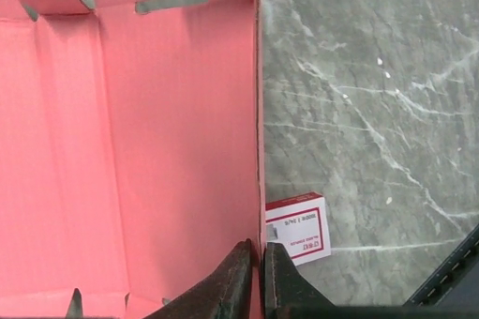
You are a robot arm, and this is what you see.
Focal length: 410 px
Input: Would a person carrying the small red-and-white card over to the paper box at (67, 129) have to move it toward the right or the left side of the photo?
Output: left
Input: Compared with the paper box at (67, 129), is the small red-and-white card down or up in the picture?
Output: down
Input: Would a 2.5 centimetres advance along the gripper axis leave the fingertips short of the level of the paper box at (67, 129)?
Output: yes
